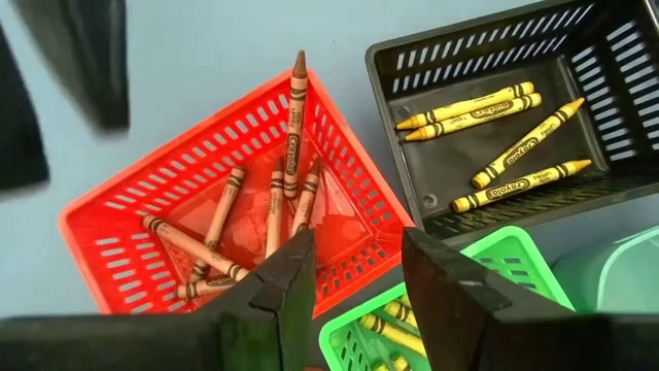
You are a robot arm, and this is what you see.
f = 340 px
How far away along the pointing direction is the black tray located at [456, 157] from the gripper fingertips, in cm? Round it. 12 centimetres
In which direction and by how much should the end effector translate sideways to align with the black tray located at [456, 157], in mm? 75 millimetres to the right
